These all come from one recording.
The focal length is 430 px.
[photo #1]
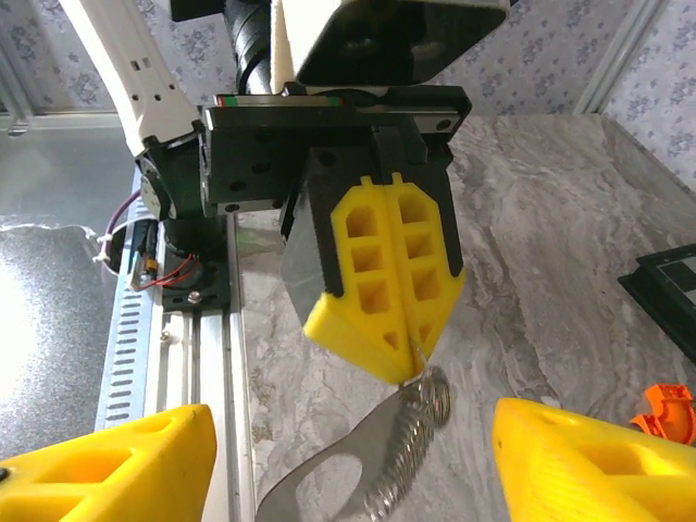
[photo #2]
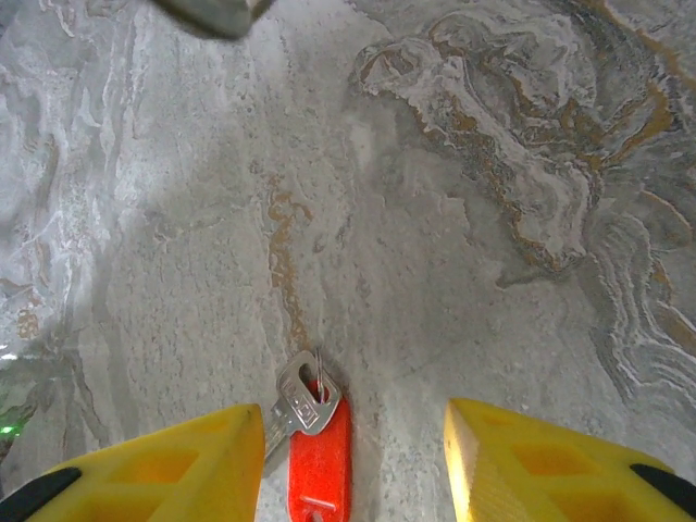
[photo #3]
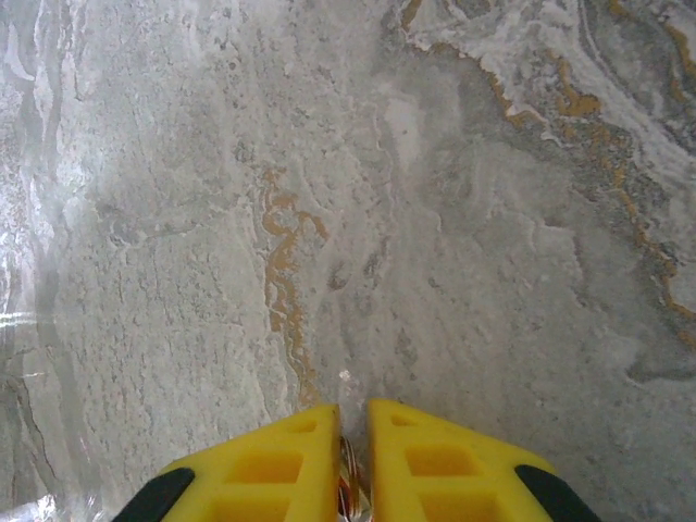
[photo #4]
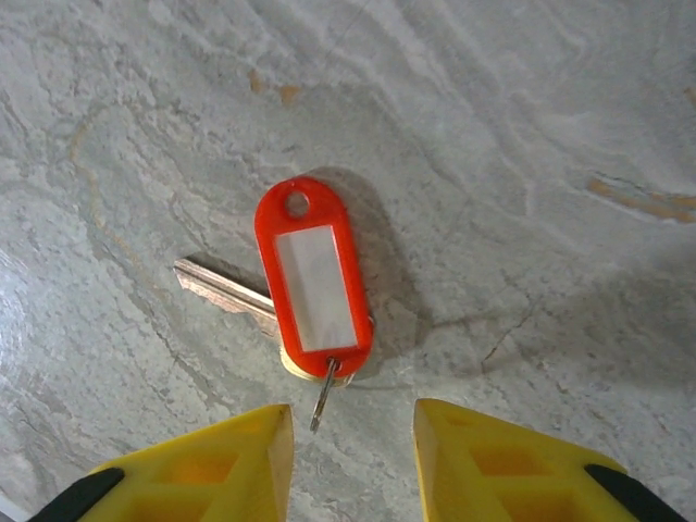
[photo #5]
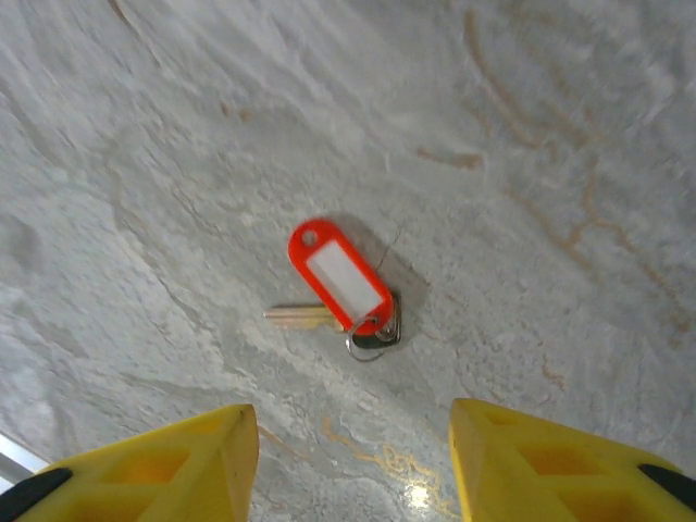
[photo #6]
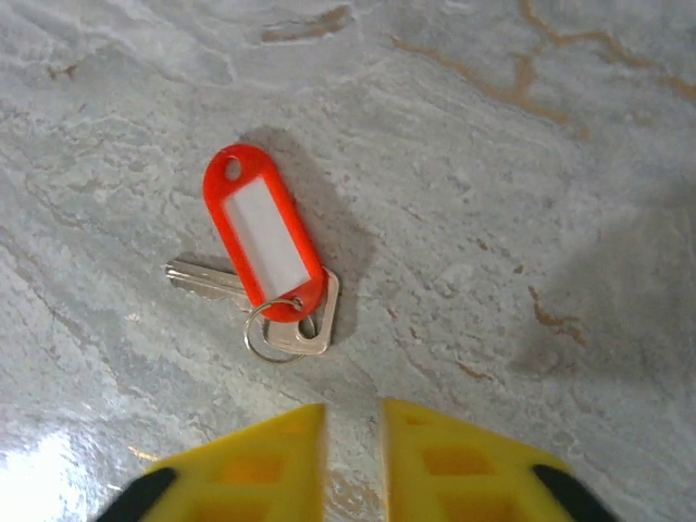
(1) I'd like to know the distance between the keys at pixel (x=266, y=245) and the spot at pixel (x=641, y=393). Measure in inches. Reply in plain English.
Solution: Around 3.6 inches.
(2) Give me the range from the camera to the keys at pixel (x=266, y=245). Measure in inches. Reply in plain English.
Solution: The keys at pixel (x=266, y=245) sits about 4.4 inches away.
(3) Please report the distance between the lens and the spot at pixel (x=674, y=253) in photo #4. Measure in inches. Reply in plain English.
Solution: 3.4 inches from the camera.
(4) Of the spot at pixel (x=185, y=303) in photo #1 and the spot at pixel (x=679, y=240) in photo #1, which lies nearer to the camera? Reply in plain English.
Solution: the spot at pixel (x=185, y=303) in photo #1
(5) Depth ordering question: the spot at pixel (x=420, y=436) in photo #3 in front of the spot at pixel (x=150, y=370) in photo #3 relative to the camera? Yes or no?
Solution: Yes
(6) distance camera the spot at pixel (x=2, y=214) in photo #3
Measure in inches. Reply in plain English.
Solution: The camera is 7.1 inches from the spot at pixel (x=2, y=214) in photo #3.
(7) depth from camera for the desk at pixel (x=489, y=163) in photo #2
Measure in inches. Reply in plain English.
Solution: I'd say 5.0 inches.
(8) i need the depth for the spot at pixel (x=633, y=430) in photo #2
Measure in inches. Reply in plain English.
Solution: Close to 3.9 inches.
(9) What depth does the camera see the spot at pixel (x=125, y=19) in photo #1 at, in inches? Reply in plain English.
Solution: Close to 14.2 inches.
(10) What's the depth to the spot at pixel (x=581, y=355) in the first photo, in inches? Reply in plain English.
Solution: Its depth is about 18.2 inches.
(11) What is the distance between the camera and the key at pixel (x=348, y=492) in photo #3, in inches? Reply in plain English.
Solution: About 3.8 inches.
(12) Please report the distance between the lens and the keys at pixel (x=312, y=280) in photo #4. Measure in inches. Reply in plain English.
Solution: Its depth is about 4.0 inches.
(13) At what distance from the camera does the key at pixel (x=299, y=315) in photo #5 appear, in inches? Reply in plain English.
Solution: Depth: 6.5 inches.
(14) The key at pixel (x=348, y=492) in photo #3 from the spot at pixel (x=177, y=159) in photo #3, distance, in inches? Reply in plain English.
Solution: Straight line: 4.2 inches.
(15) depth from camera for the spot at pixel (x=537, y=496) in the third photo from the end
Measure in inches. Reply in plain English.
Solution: About 2.3 inches from the camera.
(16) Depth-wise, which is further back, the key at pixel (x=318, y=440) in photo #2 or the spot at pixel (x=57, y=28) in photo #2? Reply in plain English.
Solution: The spot at pixel (x=57, y=28) in photo #2, by depth.
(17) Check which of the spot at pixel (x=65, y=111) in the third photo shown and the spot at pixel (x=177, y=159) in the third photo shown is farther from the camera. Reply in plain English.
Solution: The more distant is the spot at pixel (x=65, y=111) in the third photo shown.
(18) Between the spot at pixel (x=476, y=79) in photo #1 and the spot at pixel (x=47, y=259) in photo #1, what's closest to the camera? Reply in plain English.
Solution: The spot at pixel (x=47, y=259) in photo #1 sits closer.
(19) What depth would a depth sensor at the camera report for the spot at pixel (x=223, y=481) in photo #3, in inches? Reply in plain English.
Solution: Close to 2.5 inches.
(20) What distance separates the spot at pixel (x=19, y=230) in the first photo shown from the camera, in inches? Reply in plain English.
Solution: About 19.5 inches.
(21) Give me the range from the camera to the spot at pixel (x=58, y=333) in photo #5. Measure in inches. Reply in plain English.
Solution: Approximately 6.9 inches.
